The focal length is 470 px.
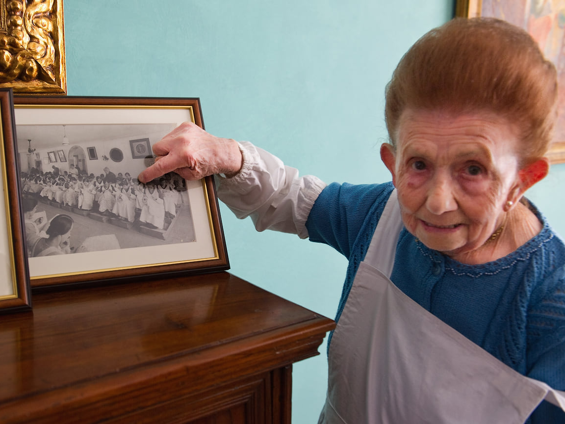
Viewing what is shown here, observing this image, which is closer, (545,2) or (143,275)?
(143,275)

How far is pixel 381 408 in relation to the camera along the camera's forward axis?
2.58ft

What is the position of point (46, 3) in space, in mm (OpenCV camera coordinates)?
(-426, -377, 846)

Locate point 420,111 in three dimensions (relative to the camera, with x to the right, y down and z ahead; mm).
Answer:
(200, -145, 678)

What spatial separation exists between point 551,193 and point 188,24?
2009mm

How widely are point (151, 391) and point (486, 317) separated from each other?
1.71 feet

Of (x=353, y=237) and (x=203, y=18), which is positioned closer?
(x=353, y=237)

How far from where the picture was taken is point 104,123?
0.75 metres

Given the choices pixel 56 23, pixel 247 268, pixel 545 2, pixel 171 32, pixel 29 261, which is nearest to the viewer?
pixel 29 261

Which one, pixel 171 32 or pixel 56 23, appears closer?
pixel 56 23

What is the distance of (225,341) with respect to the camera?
0.52m

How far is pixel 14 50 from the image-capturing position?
82cm

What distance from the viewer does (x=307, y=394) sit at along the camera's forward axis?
1.57 metres

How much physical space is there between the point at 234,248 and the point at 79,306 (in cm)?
70

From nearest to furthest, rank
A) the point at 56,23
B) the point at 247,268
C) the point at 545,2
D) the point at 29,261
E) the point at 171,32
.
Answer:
1. the point at 29,261
2. the point at 56,23
3. the point at 171,32
4. the point at 247,268
5. the point at 545,2

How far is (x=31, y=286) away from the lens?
0.63 m

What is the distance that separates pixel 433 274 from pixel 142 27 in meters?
0.82

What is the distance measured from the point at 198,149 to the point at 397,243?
15.8 inches

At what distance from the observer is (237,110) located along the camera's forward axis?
1.25m

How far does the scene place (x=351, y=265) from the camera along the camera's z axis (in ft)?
3.05

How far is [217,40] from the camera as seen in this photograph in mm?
1175

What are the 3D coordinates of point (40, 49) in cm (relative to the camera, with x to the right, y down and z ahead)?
(-44, -29, 85)

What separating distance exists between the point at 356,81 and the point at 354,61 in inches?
2.5
